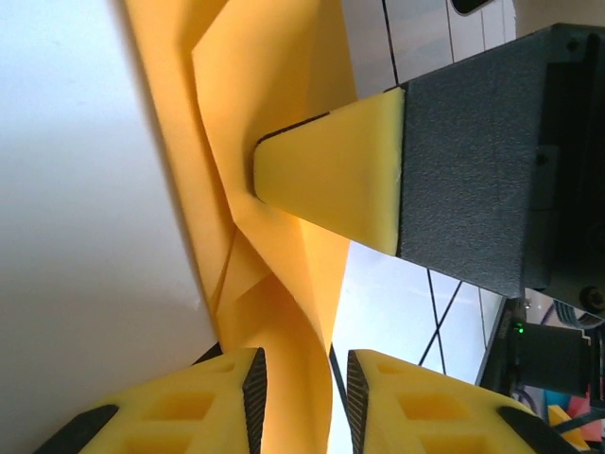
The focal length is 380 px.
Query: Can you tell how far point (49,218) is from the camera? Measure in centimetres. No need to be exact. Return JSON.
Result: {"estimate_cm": 7}
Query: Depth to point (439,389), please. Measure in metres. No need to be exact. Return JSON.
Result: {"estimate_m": 0.07}
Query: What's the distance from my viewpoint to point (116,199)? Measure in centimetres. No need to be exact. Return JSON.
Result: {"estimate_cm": 8}
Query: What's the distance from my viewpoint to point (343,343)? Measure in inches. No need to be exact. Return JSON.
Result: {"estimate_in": 6}
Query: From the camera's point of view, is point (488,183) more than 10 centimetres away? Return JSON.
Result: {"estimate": false}
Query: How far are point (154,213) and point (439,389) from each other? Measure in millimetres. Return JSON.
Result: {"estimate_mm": 69}
